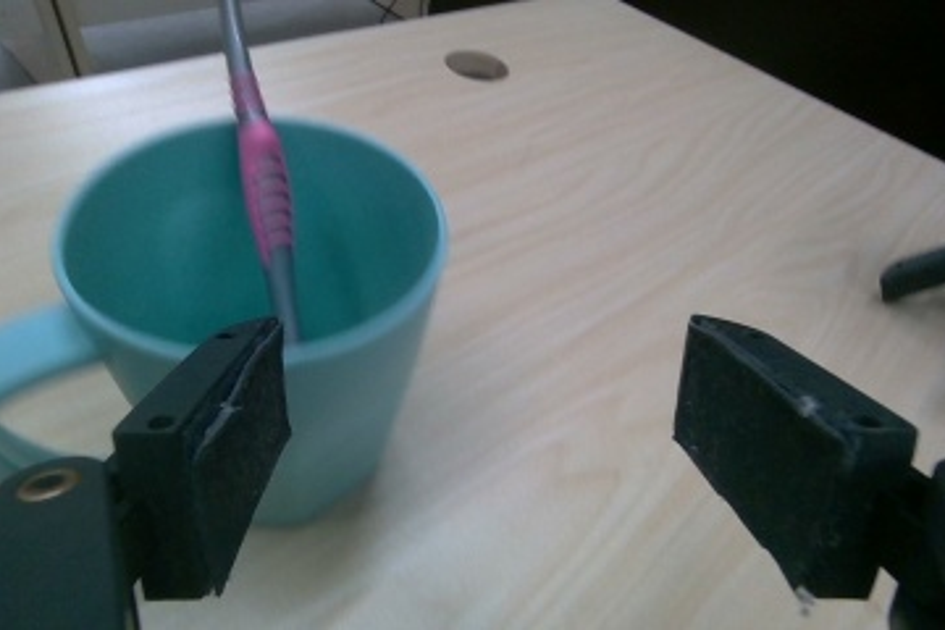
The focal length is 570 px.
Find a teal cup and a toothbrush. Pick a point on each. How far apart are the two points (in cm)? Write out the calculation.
Teal cup: pixel (156, 253), depth ≈ 15.8 cm
Toothbrush: pixel (263, 171), depth ≈ 14.5 cm
Difference in the image plane ≈ 3.9 cm
Depth difference = 15.8 − 14.5 = 1.3 cm
Straight-line distance = √(difference in the image plane² + depth difference²) = √(3.9² + 1.3²) = 4.1 cm
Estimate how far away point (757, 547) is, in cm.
20.4
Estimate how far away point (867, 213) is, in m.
0.37
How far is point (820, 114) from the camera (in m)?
0.46
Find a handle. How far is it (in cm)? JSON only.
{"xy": [40, 347], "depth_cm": 12.2}
